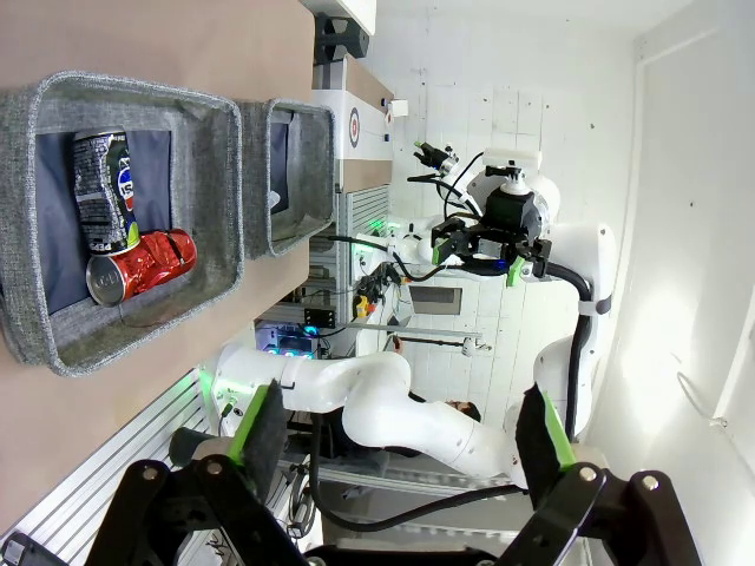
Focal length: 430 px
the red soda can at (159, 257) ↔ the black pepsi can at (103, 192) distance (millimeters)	102
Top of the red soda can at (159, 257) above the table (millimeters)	55
